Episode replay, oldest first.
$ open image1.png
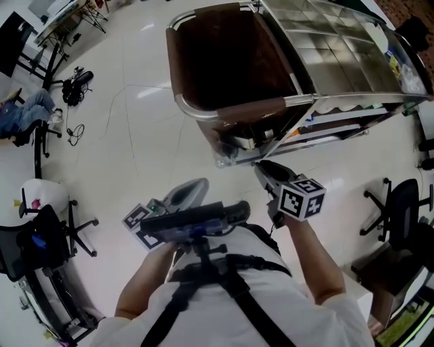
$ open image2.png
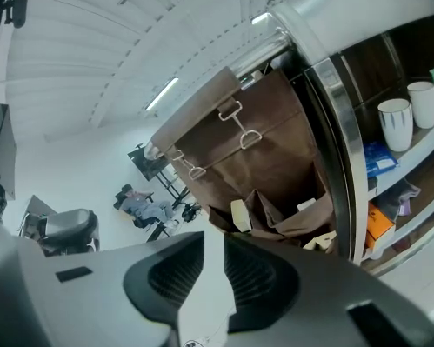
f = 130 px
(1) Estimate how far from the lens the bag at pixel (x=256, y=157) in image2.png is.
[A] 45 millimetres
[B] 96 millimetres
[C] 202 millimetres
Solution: C
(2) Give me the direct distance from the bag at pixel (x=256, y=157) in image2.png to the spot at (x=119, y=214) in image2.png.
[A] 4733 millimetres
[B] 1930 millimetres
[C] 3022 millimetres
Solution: C
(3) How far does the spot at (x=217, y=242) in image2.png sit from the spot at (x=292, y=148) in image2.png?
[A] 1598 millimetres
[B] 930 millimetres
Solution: A
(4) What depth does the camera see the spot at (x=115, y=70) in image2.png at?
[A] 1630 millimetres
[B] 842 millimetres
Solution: A
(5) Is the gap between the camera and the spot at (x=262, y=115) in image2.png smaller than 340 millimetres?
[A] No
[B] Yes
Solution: B
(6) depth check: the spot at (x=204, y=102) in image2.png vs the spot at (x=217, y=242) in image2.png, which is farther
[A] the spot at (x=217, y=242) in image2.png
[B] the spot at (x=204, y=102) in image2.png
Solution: A
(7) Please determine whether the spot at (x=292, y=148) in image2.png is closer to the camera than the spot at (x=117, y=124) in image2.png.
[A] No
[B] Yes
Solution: B
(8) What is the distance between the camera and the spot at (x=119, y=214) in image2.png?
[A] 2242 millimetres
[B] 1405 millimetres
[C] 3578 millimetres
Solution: A
